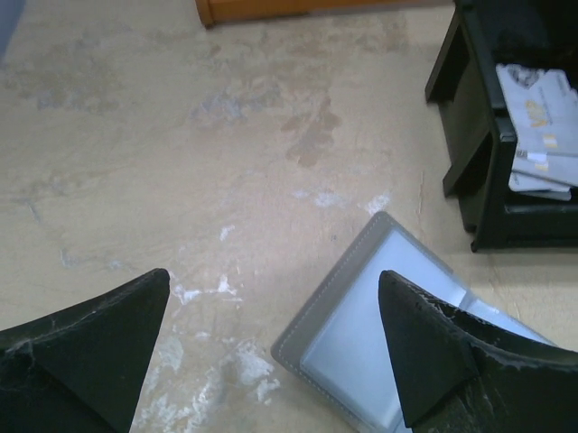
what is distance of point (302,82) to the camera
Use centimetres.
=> 30.7
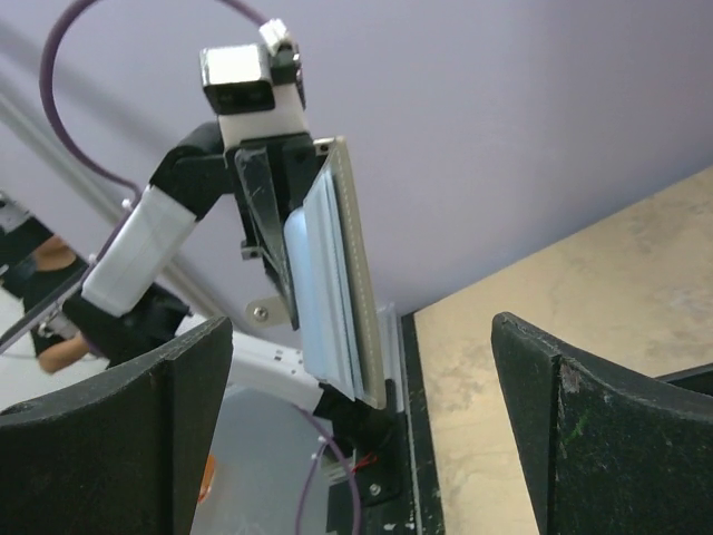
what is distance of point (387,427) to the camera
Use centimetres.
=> 62.5
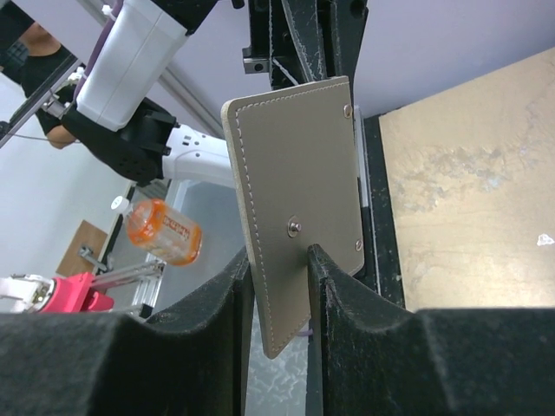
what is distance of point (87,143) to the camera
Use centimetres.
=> 40.7
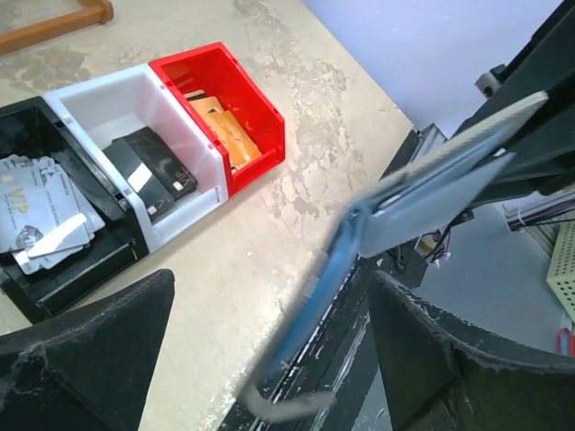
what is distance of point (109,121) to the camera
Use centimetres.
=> 43.6
